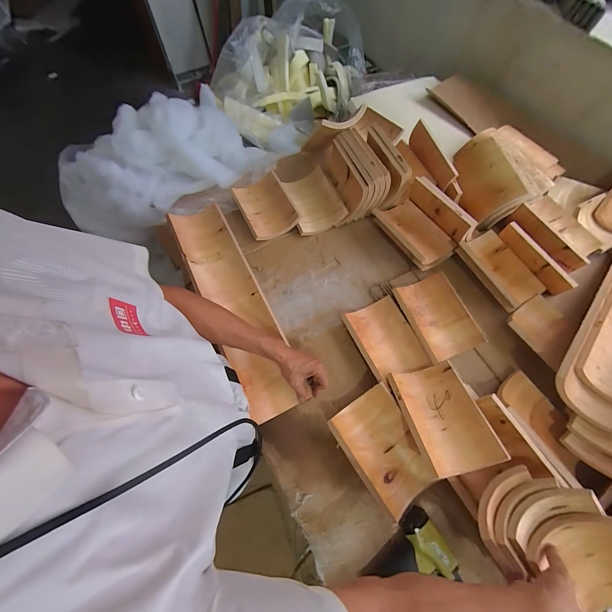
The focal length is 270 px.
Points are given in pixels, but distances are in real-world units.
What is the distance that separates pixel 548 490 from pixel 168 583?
1.835ft

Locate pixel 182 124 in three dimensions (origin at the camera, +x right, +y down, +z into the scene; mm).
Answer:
(-349, -514, 751)

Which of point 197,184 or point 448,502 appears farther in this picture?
point 197,184

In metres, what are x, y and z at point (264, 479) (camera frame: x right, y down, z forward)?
(-0.183, 0.762, 1.167)

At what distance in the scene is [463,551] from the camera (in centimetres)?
48.7

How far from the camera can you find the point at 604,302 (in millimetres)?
614

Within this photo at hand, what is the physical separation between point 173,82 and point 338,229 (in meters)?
2.32

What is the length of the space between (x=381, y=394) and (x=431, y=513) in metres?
0.23

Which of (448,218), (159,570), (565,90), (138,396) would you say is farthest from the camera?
(565,90)

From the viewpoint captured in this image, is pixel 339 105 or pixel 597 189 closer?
pixel 597 189

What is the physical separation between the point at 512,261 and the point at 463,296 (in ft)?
0.47

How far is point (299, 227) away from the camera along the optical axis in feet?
2.42

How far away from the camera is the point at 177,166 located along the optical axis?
78.5 cm

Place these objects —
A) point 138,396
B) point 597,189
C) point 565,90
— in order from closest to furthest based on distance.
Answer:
point 138,396 < point 597,189 < point 565,90

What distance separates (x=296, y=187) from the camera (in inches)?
31.51

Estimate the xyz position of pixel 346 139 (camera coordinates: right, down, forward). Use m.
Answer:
(0.107, -0.439, 0.700)

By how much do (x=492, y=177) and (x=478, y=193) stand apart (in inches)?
1.78

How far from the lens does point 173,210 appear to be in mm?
721

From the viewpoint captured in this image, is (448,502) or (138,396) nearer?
(138,396)

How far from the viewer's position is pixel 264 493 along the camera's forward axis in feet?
3.85

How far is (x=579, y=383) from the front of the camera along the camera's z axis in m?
0.53

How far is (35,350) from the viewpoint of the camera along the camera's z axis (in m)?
0.16

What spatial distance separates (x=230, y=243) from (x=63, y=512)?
2.066 ft
